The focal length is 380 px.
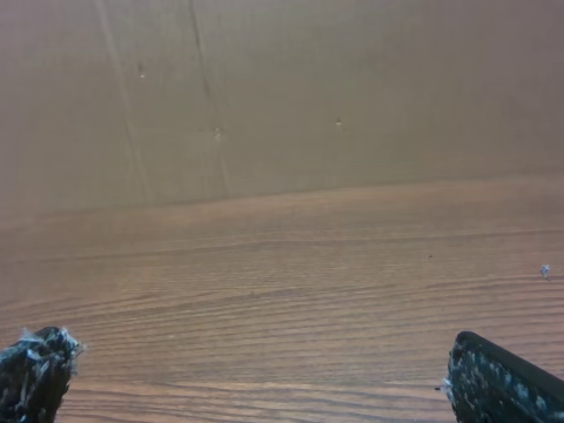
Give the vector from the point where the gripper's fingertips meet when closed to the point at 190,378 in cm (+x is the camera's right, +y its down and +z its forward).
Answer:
(-7.3, 10.8, 22.5)

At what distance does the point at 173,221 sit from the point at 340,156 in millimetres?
286

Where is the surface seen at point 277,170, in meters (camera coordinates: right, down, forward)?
(-0.008, -0.067, 0.629)

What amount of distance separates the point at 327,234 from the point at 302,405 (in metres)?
0.253

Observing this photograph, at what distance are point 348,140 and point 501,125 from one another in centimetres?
22.2

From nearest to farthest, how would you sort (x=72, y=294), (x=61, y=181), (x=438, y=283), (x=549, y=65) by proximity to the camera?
(x=438, y=283)
(x=72, y=294)
(x=549, y=65)
(x=61, y=181)

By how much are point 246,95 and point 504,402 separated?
1.829ft

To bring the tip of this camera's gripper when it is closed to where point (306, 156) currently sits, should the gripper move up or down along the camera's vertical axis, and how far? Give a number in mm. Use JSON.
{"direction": "up", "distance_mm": 122}

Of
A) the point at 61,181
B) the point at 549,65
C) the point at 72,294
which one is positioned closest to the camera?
the point at 72,294

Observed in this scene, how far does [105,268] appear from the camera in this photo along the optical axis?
499 millimetres

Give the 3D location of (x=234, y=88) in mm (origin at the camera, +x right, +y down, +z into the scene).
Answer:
(-74, -188, 579)

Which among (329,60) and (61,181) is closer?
(329,60)

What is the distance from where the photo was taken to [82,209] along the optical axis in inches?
27.16

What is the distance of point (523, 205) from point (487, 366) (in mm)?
510

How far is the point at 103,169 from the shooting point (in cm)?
65.3

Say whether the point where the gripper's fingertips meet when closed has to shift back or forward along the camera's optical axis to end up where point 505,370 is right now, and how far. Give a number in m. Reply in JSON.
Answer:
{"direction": "back", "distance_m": 0.018}

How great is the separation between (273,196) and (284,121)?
12.6cm

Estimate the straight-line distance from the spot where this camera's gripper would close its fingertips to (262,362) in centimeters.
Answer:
25.1

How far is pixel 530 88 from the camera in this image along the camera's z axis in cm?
54.9

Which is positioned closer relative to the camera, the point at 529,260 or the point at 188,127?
the point at 529,260

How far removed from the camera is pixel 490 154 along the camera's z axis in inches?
23.29

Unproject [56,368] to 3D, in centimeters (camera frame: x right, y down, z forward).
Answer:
(-5.1, 3.6, 8.4)

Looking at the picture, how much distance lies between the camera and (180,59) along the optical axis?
0.566 metres

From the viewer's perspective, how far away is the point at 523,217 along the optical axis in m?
0.482

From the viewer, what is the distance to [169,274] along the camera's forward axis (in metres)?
0.467

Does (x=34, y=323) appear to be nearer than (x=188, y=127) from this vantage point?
Yes

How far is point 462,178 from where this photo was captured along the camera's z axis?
1.999ft
